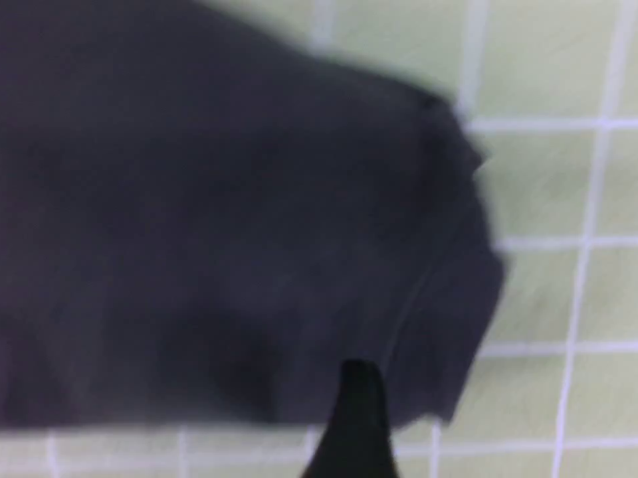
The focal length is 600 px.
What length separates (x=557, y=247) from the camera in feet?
0.686

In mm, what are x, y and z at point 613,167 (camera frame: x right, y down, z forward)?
(97, -24, 202)

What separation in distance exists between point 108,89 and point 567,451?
0.208 meters

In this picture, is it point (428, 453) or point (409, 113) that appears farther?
point (428, 453)

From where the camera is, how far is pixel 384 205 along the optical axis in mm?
197

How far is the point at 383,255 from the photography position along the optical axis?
202 mm

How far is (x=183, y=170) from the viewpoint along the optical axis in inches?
7.49

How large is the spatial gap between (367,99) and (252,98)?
3.5 cm

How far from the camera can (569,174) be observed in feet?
0.662

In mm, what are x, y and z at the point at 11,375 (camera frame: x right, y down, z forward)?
(-108, 48, 209)

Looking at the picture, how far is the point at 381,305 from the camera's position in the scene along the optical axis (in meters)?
0.207

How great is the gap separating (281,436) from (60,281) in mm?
96

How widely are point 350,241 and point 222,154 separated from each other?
50 mm

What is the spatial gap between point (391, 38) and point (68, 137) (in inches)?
4.06

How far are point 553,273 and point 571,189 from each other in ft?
0.097

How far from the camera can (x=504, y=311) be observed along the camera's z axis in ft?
0.704

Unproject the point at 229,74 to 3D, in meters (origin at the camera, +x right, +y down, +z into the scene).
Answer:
(-0.027, -0.050, 0.184)

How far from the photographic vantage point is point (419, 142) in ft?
0.628

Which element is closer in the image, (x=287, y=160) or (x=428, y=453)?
(x=287, y=160)

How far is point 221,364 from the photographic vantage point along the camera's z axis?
0.695 feet
